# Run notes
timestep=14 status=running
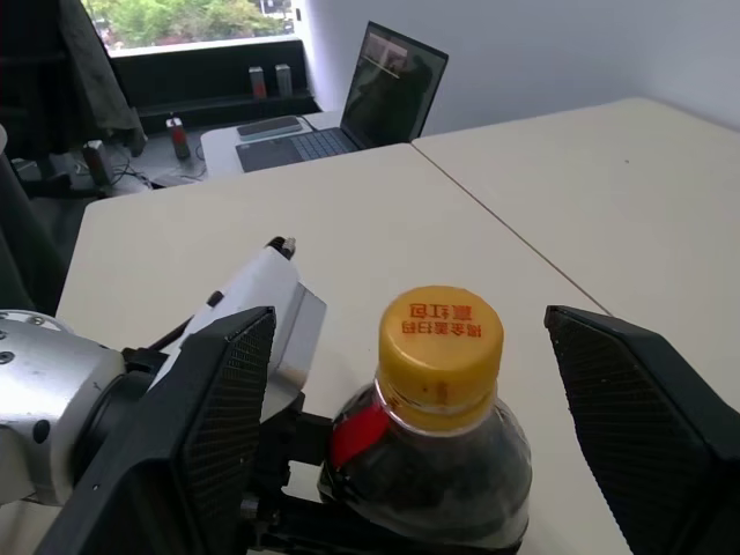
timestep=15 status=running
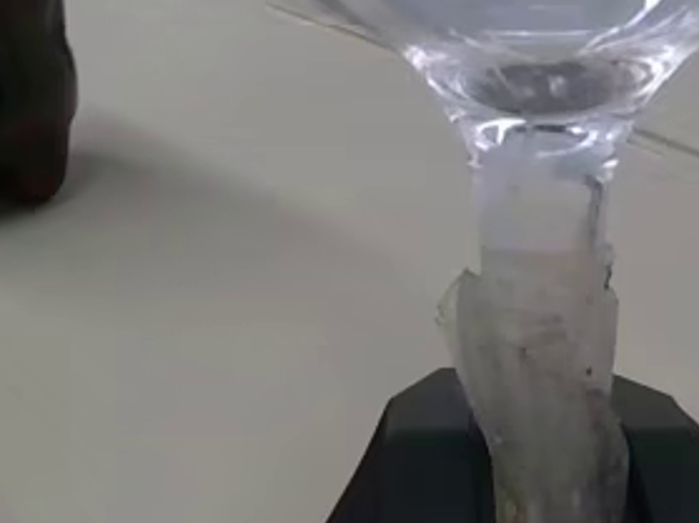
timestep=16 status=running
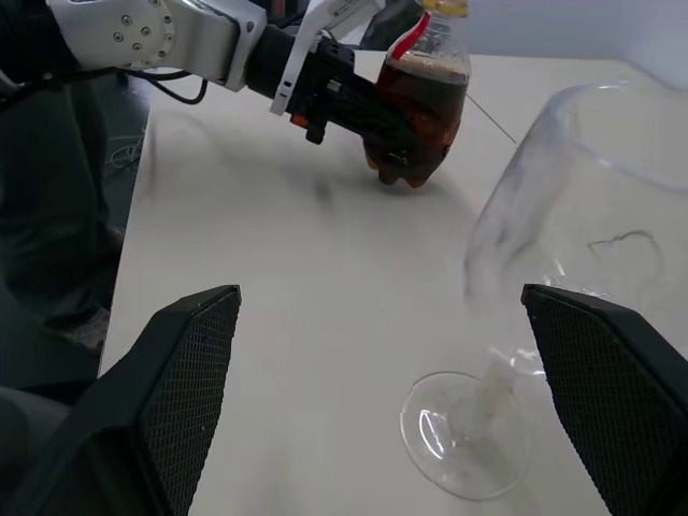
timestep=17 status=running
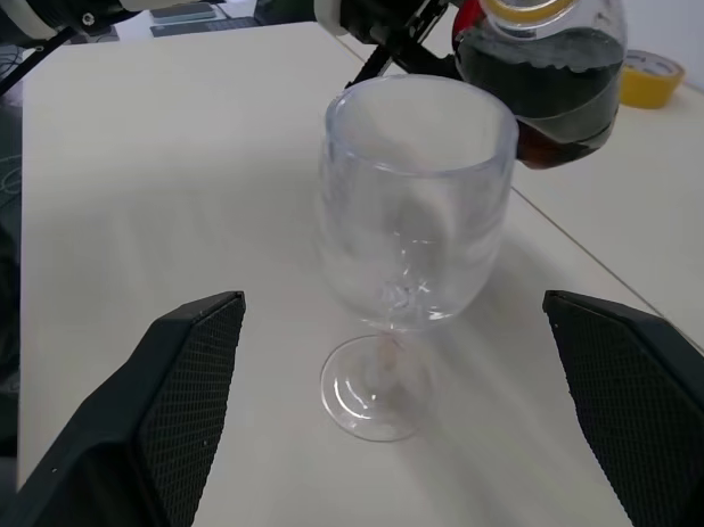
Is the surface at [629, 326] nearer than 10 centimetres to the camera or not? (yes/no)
Yes.
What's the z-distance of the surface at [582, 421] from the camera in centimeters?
8.7 centimetres.
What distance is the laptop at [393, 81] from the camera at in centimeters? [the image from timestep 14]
87.3 centimetres.
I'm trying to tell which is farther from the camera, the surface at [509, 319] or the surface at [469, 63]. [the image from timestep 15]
The surface at [469, 63].
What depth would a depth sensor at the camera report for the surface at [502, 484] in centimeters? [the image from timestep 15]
7.1 centimetres.
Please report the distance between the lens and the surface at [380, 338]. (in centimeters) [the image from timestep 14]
10.4 centimetres.
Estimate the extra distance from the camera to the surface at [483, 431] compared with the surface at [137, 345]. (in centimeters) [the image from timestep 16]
14.7 centimetres.
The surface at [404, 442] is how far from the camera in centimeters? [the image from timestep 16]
21.0 centimetres.
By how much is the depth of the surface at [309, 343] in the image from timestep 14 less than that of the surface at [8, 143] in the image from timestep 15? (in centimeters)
11.2 centimetres.
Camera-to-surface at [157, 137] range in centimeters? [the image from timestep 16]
38.3 centimetres.
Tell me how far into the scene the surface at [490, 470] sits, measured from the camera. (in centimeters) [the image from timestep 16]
20.4 centimetres.
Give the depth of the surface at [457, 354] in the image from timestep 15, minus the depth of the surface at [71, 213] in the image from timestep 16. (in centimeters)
-73.1 centimetres.
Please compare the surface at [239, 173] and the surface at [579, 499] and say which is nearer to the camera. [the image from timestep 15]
The surface at [579, 499].
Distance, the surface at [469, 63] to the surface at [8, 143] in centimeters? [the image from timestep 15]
17.6 centimetres.
